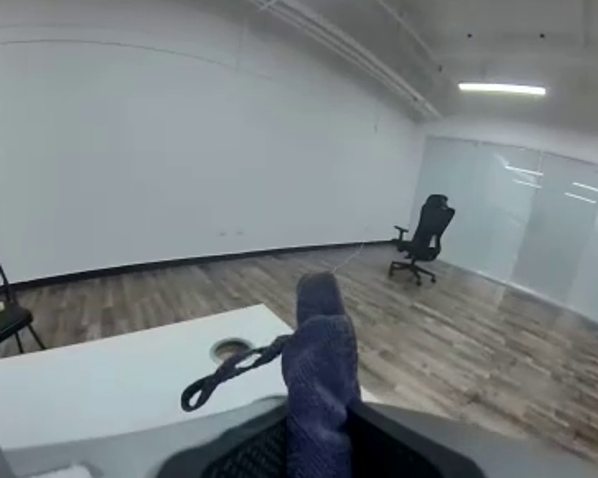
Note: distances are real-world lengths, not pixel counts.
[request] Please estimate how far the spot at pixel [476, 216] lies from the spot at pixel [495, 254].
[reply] It's about 0.68 m.
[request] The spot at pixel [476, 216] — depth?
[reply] The depth is 3.46 m.
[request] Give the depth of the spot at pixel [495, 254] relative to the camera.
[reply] It's roughly 3.21 m from the lens.
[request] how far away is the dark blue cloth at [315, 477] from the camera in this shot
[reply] Around 0.06 m.
